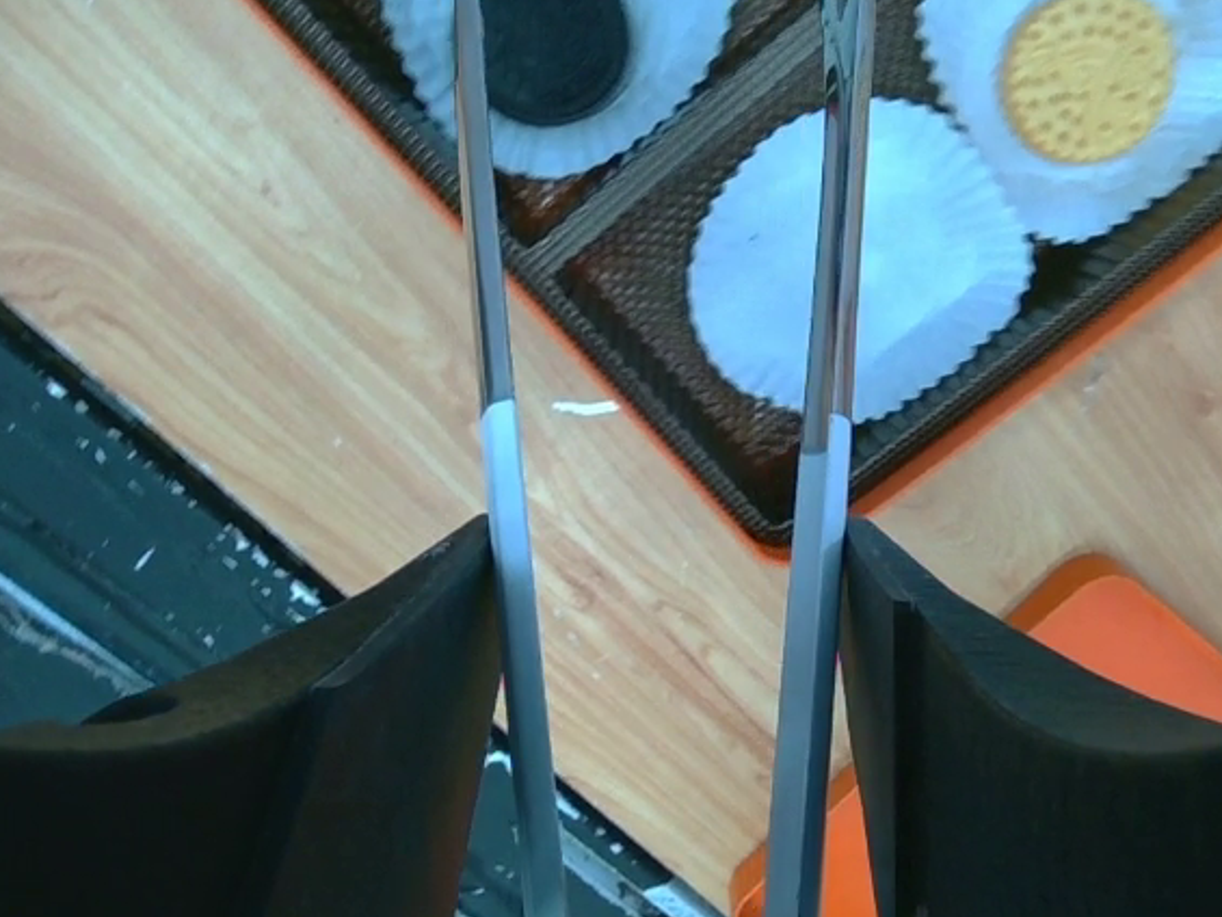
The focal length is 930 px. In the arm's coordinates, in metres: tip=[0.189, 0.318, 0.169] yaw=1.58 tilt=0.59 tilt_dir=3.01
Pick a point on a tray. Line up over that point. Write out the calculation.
Tray: at (600, 228)
Spot straight below the gripper: (650, 361)
Error right in the picture ≈ -0.013 m
Error up in the picture ≈ 0.040 m
Picture right, in the arm's axes = (cos(yaw), sin(yaw)) = (cos(1.58), sin(1.58)) = (-0.009, 1.000)
Picture up, in the arm's axes = (-sin(yaw), cos(yaw)) = (-1.000, -0.009)
Move = error right × picture right + error up × picture up = -0.013 × (-0.009, 1.000) + 0.040 × (-1.000, -0.009) = (-0.040, -0.013) m
New position = tip + move = (0.189, 0.318) + (-0.040, -0.013) = (0.149, 0.305) m
Distance to move = √((-0.040)² + (-0.013)²) = 0.042 m
Lined up before moving (within 0.02 m)? 0.042 ≥ 0.02, so no
